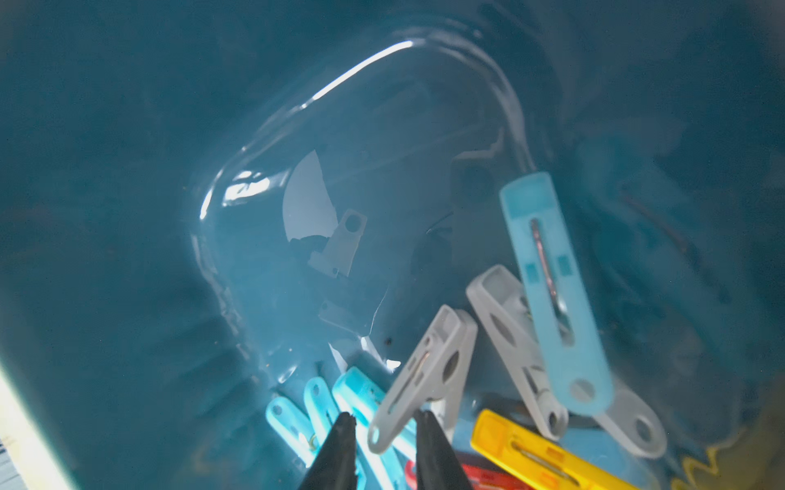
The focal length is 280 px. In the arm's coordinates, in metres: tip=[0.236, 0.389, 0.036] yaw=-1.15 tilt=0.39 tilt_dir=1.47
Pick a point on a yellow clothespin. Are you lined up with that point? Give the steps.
Yellow clothespin: at (527, 455)
Where the gripper would land: (389, 411)
Offset right in the picture ≈ 0.045 m
Offset up in the picture ≈ -0.007 m
Picture right, in the arm's axes = (cos(yaw), sin(yaw)) = (cos(-1.15), sin(-1.15)) = (0.408, -0.913)
Picture up, in the arm's axes = (-sin(yaw), cos(yaw)) = (0.913, 0.408)
Move = offset right × picture right + offset up × picture up = 0.045 × (0.408, -0.913) + (-0.007) × (0.913, 0.408) = (0.012, -0.044) m
New position = tip + move = (0.236, 0.389) + (0.012, -0.044) = (0.248, 0.345) m
Distance to move = √(0.012² + (-0.044)²) = 0.046 m
Lined up (within 0.02 m)? 0.046 ≥ 0.02, so no
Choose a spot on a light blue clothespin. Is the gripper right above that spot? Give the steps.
Light blue clothespin: at (573, 354)
Where the gripper would land: (389, 411)
Offset right in the picture ≈ 0.048 m
Offset up in the picture ≈ 0.036 m
Picture right, in the arm's axes = (cos(yaw), sin(yaw)) = (cos(-1.15), sin(-1.15)) = (0.408, -0.913)
Picture up, in the arm's axes = (-sin(yaw), cos(yaw)) = (0.913, 0.408)
Move = offset right × picture right + offset up × picture up = 0.048 × (0.408, -0.913) + 0.036 × (0.913, 0.408) = (0.052, -0.029) m
New position = tip + move = (0.236, 0.389) + (0.052, -0.029) = (0.288, 0.360) m
Distance to move = √(0.052² + (-0.029)²) = 0.060 m
Lined up (within 0.02 m)? 0.060 ≥ 0.02, so no
